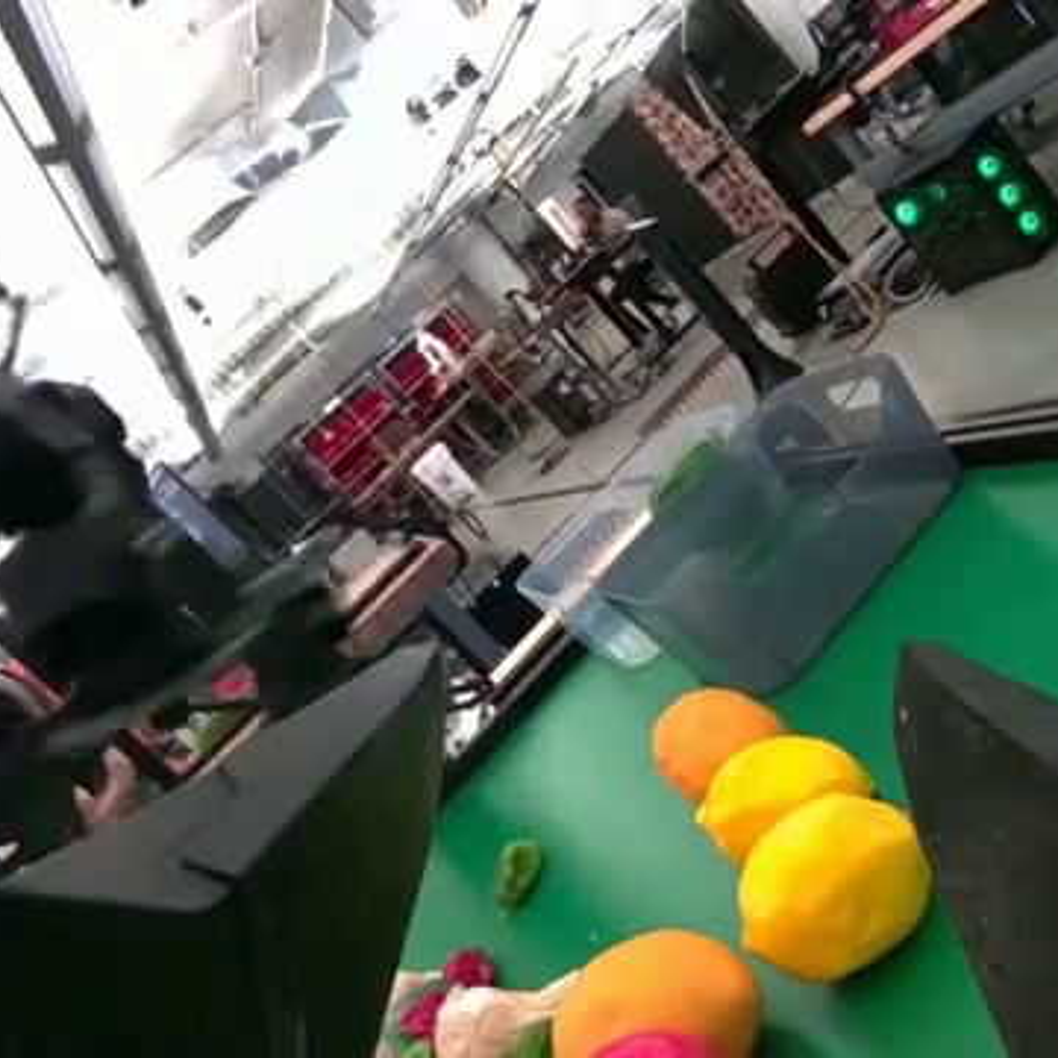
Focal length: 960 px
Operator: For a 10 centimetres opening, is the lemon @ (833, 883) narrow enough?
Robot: yep
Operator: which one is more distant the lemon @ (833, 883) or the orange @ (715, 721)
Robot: the orange
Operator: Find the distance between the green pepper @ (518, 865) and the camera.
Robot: 55.8 centimetres
